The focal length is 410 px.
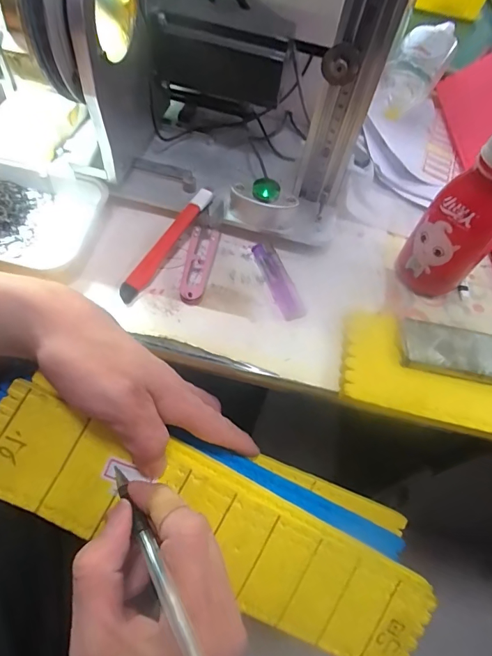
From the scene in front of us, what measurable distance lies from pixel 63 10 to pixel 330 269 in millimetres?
253

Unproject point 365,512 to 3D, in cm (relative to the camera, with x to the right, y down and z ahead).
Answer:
(10.3, 15.8, 35.1)

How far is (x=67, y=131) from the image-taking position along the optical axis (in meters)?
0.381

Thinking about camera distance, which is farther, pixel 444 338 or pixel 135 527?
pixel 444 338

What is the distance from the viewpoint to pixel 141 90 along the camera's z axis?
0.346m

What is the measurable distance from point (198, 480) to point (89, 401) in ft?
0.333

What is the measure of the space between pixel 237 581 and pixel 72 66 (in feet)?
1.188

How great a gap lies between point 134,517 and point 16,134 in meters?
0.351

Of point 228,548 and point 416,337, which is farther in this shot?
point 416,337

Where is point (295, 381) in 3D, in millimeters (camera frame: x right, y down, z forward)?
(37, 40, 304)

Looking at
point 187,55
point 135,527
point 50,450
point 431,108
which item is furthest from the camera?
point 431,108

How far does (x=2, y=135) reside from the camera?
37.4 centimetres

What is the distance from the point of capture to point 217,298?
0.334 m

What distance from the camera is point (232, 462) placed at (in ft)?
1.039

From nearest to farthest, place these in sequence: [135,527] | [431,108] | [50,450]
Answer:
[135,527] < [50,450] < [431,108]

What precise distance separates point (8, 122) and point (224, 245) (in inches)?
9.00

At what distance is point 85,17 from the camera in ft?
0.813

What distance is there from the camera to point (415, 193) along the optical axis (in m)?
0.413

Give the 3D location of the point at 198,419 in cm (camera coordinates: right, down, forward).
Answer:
(-3.1, 6.0, 26.7)

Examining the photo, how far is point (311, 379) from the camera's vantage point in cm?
30.4

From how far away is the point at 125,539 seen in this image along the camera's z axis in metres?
0.217

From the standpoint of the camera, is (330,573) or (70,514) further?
(330,573)

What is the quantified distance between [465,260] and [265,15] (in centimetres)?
26.1
